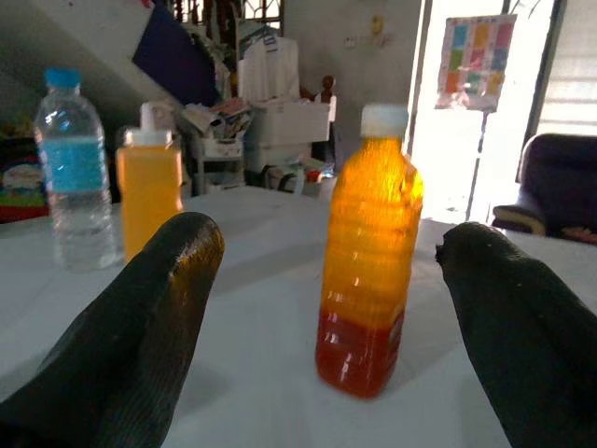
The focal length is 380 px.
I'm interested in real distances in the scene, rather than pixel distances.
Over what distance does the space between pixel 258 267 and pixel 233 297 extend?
0.267ft

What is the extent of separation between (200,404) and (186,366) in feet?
0.674

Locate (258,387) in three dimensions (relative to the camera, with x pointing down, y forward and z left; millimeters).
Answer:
(122, 273, 27)

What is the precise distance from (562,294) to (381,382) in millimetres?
223

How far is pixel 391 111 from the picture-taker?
229 mm

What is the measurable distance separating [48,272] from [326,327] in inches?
13.83

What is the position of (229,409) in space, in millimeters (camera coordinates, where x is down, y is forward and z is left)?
(127, 252, 45)

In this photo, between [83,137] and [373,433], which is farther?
[83,137]

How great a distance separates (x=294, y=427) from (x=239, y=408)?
4.0 centimetres

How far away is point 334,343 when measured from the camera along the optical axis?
26.1 cm

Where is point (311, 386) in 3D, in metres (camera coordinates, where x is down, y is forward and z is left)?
(0.123, 0.278, -0.011)

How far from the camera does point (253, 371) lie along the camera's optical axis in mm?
289

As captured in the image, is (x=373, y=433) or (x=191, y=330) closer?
(x=191, y=330)

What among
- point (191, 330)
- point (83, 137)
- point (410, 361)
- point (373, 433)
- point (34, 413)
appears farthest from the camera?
point (83, 137)

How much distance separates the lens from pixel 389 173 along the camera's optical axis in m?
0.227

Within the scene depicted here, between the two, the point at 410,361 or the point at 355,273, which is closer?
the point at 355,273

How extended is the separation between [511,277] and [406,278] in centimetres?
18.3

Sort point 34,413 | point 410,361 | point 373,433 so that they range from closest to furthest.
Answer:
point 34,413, point 373,433, point 410,361

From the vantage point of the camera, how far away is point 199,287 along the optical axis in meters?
0.085

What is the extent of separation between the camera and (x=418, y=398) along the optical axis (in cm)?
27.1

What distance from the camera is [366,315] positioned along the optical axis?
0.246m

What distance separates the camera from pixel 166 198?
0.339 m

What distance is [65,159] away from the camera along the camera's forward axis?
39.3 cm
